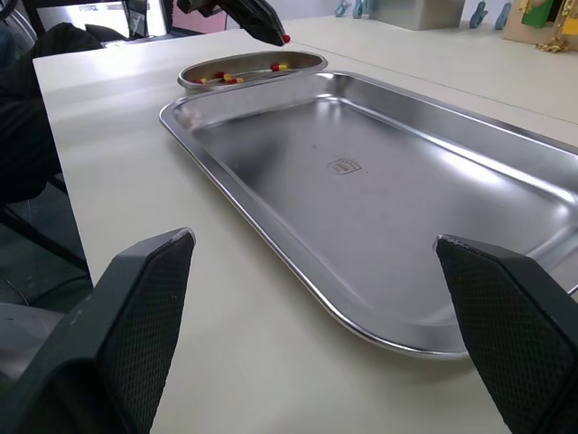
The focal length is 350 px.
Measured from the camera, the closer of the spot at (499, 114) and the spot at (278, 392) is the spot at (278, 392).
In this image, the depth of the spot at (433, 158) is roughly 269 millimeters.
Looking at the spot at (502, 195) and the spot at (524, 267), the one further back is the spot at (502, 195).
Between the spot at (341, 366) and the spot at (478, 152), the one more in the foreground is the spot at (341, 366).
